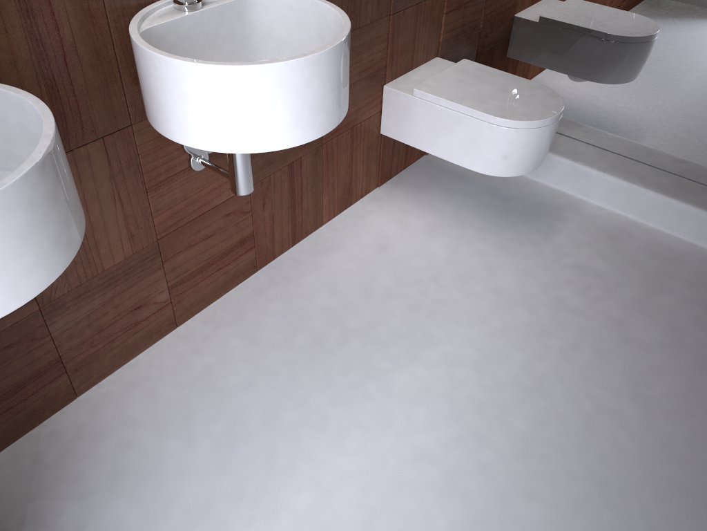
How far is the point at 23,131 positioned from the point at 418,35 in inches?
56.9

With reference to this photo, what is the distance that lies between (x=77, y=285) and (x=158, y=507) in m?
0.52

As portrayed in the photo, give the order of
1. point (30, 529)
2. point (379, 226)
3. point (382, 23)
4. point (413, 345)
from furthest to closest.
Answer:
point (379, 226)
point (382, 23)
point (413, 345)
point (30, 529)

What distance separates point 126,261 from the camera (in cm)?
147

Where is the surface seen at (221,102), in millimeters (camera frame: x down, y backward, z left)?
(-280, -1053, 227)

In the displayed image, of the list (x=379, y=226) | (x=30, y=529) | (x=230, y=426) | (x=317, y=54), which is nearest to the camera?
(x=317, y=54)

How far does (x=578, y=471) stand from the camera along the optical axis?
1.44 m

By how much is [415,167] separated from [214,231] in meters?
1.02

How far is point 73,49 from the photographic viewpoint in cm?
114

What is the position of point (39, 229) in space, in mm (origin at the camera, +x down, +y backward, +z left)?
(-46, -797, 409)

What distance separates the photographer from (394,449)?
1465mm

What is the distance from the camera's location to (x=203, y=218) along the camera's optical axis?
1624 millimetres

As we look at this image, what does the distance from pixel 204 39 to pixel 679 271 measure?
1628mm

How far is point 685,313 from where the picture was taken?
6.07 ft

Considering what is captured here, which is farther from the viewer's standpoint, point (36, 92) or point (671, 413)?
point (671, 413)

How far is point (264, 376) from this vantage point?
63.6 inches

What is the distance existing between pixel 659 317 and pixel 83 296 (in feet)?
5.24

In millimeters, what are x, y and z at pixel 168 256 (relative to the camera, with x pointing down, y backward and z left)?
(-22, -1582, 477)

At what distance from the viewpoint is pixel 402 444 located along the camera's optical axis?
147cm

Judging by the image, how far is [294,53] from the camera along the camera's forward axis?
4.54 feet

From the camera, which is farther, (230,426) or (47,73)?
(230,426)

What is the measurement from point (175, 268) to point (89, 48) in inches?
24.4

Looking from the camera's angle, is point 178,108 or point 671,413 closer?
point 178,108
